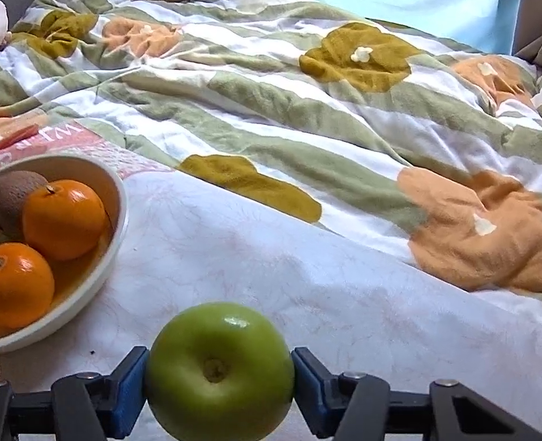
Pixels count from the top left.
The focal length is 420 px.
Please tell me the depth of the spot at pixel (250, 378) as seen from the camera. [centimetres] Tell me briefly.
Somewhere near 11 cm.
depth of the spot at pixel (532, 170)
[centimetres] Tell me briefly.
Approximately 61 cm.
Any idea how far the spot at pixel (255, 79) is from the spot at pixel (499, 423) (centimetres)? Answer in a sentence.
My estimate is 84 cm.
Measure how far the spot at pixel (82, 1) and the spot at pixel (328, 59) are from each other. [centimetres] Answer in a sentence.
It comes to 85 cm.
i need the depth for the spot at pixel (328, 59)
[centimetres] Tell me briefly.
Roughly 88 cm from the viewpoint.
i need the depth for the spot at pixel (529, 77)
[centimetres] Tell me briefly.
91 cm, roughly.
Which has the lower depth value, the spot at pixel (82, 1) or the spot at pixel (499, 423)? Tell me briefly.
The spot at pixel (499, 423), it seems.
